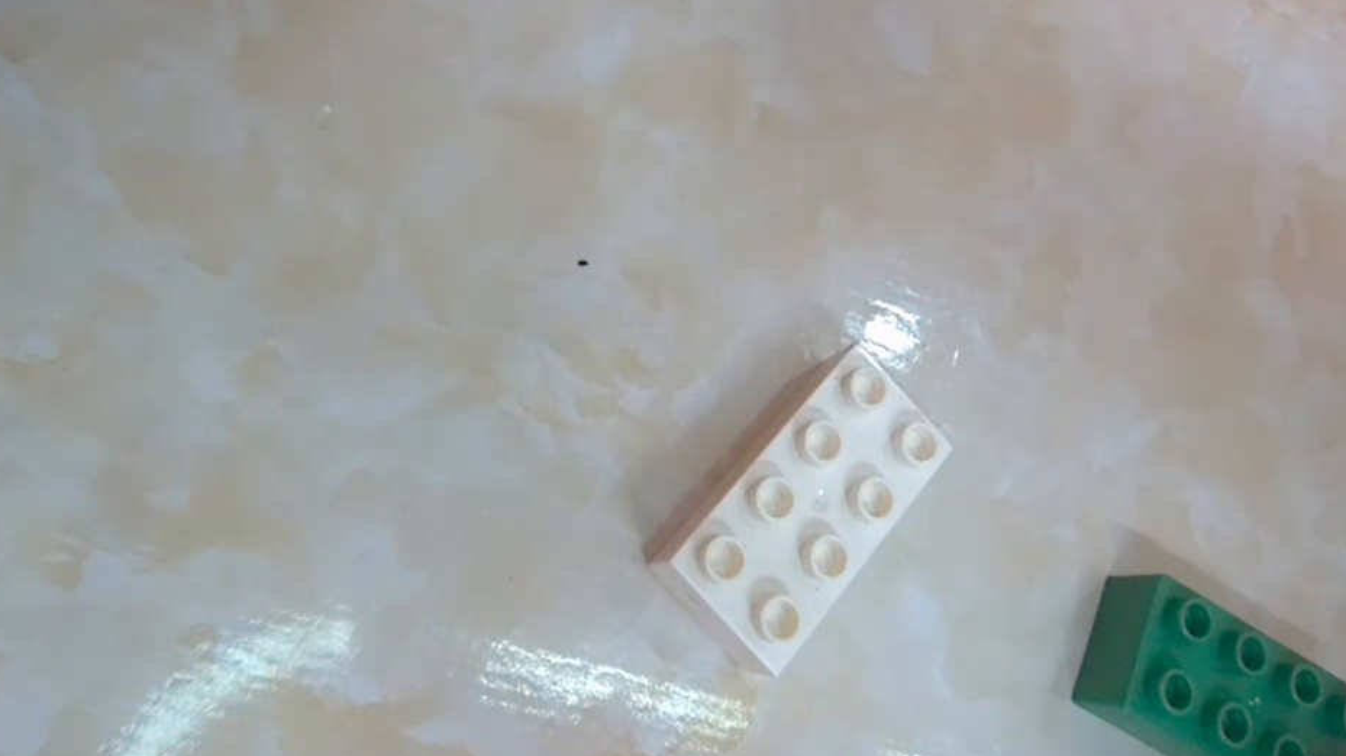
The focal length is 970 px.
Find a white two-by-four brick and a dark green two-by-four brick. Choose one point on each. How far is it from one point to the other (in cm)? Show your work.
White two-by-four brick: at (771, 538), depth: about 20.3 cm
Dark green two-by-four brick: at (1187, 677), depth: about 21.7 cm
Difference across the image: about 9.9 cm
Depth difference = 21.7 - 20.3 = 1.4 cm
Total distance = sqrt(difference across the image^2 + depth difference^2) = sqrt(9.9^2 + 1.4^2) = 10.0 cm
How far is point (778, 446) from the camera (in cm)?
20.7
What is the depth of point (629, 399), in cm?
22.1
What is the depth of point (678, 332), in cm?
22.7
